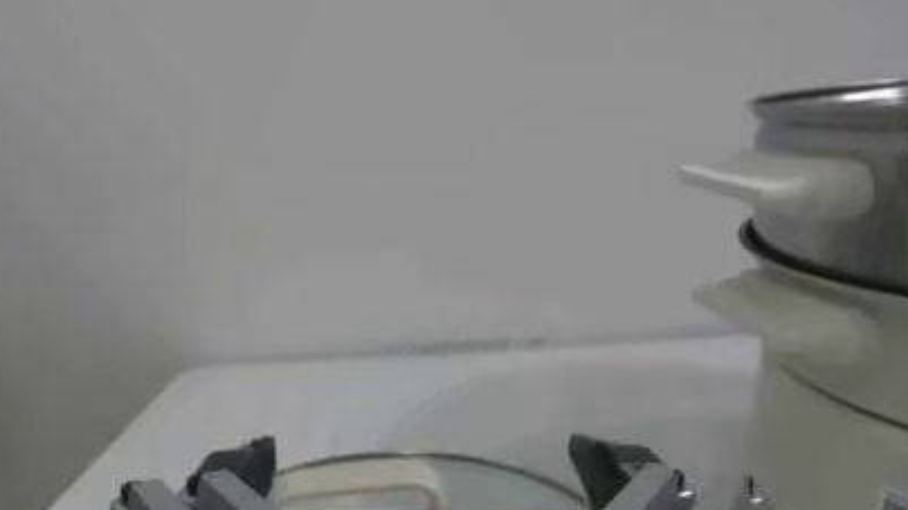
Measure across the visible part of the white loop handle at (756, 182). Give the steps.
Physical span ~ 8.6 cm
Edge pixels: (679, 176), (874, 193)
Span in the image = sqrt((874 - 679)**2 + (193 - 176)**2) = 196 px
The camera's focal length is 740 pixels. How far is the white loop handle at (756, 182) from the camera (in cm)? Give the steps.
Distance from the camera = focal length * physical span / span in the image = 740 * 8.6 / 196 = 32.5 cm
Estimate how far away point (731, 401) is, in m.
0.544
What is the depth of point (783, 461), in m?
0.376
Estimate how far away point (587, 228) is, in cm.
67.0
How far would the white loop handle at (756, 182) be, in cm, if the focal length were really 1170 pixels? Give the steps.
Distance from the camera = focal length * physical span / span in the image = 1170 * 8.6 / 196 = 51.3 cm
